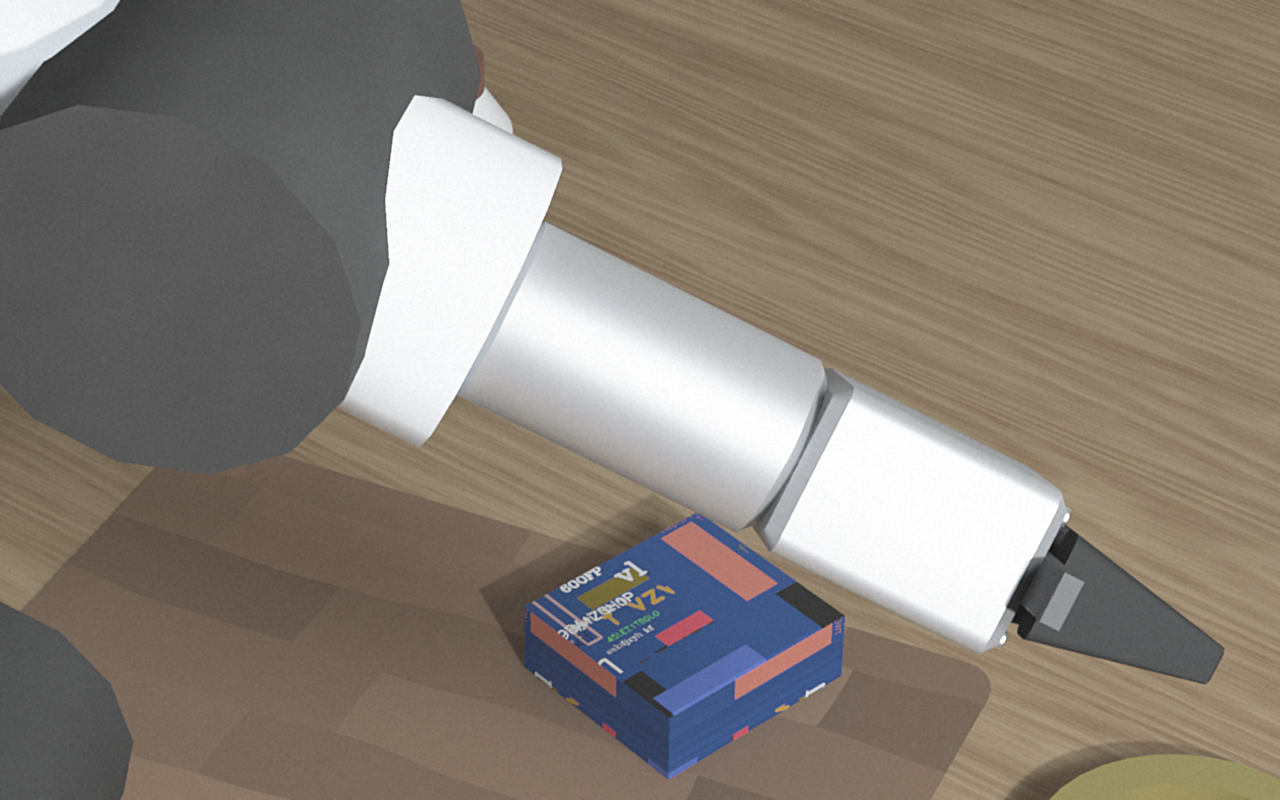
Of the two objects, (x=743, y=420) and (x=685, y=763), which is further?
(x=685, y=763)

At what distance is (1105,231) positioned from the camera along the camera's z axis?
141.1 cm

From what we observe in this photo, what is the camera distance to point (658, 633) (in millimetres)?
1162

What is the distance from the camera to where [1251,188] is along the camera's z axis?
143.7 centimetres

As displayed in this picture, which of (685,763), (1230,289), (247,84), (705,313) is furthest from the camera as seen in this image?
(1230,289)

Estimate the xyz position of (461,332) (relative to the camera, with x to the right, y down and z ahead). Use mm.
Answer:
(-40, -15, 775)

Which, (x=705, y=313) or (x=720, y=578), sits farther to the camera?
(x=720, y=578)

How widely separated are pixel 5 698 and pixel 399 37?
0.863 feet

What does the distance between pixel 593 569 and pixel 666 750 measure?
7.9 centimetres

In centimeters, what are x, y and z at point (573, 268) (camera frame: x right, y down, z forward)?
(-1.5, -3.0, 79.7)

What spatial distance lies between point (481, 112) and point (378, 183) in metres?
0.555

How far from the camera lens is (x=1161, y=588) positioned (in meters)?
1.230

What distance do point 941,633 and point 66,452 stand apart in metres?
0.559

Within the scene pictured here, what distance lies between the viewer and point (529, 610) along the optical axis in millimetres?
1171

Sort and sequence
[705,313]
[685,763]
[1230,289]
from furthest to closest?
[1230,289], [685,763], [705,313]

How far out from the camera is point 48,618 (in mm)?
1209

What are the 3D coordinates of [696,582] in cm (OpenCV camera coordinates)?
(1.9, 6.2, 118.3)

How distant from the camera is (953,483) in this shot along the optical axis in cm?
80.0

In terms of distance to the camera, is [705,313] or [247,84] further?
[705,313]

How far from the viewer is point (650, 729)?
114.1cm

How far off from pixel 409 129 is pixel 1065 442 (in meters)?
0.562

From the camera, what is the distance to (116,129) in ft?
2.417

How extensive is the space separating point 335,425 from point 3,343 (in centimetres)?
52.4
